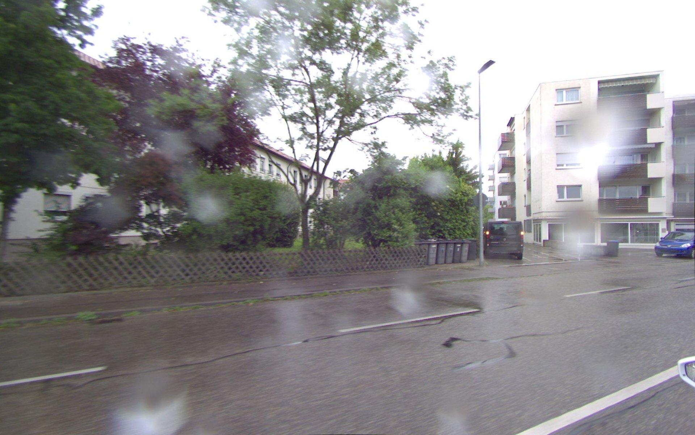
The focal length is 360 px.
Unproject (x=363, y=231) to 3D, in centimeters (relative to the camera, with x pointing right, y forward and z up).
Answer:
(49, 1281, -40)

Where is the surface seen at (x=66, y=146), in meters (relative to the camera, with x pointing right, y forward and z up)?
(-6.62, 8.32, 1.64)

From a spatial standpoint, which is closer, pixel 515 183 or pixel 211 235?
pixel 211 235

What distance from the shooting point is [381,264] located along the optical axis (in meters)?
12.4

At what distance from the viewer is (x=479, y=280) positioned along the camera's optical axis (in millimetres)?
10934

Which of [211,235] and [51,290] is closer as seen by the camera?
[51,290]

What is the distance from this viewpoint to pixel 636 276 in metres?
11.1

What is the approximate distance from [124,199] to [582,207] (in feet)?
112

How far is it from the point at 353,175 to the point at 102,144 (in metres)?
9.20

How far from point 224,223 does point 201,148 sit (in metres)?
6.20

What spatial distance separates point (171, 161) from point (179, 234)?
2.46 metres

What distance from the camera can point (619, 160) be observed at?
106ft

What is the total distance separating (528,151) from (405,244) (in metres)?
29.2

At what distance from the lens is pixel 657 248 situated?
69.5ft

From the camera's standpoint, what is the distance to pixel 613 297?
7.88m

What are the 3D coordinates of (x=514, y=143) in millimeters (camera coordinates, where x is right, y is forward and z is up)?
(18832, 40874, 8428)

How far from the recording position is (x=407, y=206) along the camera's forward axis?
1499cm

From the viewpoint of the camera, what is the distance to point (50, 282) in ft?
26.3

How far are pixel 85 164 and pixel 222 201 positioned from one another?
327 cm

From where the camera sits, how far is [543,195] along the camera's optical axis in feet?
105

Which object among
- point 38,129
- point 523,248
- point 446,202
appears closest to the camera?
point 38,129

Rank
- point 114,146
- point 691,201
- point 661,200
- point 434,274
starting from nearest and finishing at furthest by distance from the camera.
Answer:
1. point 114,146
2. point 434,274
3. point 661,200
4. point 691,201
